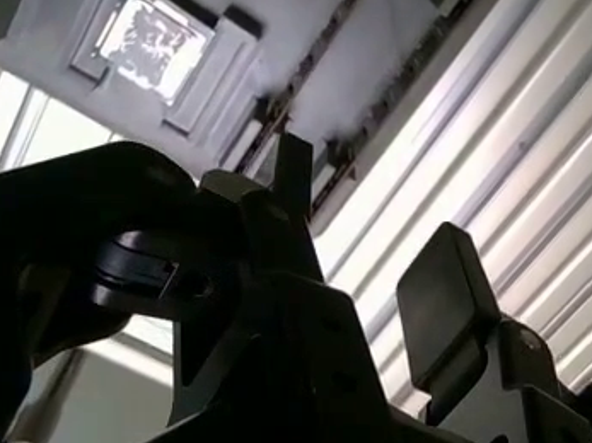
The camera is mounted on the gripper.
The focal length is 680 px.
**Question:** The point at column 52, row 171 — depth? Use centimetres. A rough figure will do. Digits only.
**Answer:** 10

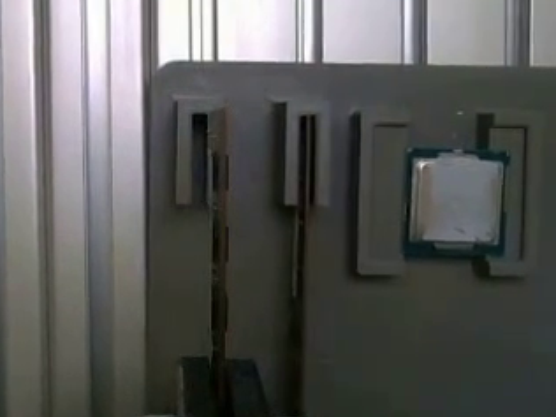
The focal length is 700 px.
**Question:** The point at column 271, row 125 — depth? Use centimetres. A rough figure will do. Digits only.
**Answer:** 25

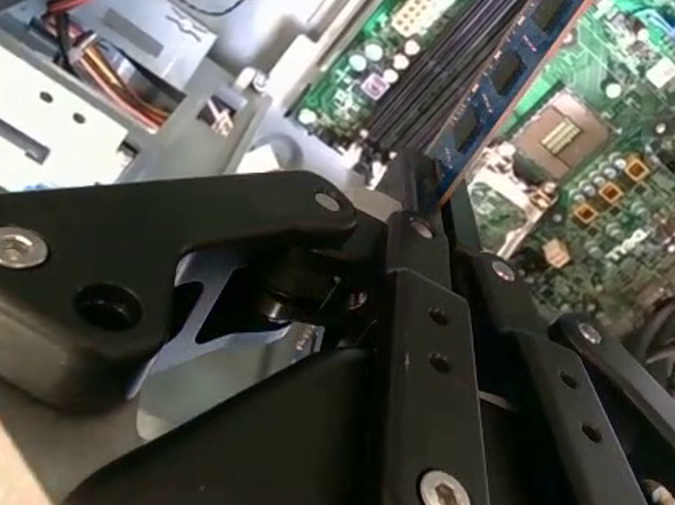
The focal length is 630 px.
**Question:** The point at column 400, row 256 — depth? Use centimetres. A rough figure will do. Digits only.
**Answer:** 11

